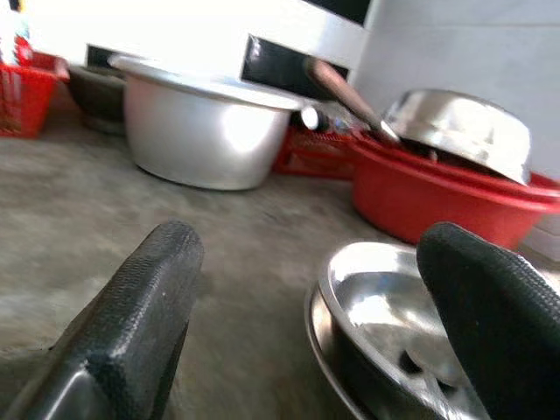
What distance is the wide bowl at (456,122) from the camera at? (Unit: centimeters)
I'd say 42.0 cm.
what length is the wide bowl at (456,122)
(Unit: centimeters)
I'd say 16.5 cm.
